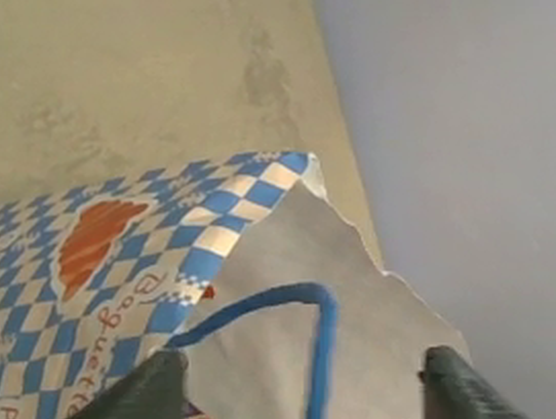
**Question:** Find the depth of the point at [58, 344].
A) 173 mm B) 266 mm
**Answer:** B) 266 mm

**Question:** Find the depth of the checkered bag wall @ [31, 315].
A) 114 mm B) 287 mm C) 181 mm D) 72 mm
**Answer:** B) 287 mm

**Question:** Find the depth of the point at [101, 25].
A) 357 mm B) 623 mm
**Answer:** B) 623 mm

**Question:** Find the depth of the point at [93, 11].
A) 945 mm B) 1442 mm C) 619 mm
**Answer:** C) 619 mm

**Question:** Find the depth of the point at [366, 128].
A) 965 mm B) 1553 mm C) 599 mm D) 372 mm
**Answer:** A) 965 mm

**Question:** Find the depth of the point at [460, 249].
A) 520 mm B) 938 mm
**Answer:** B) 938 mm

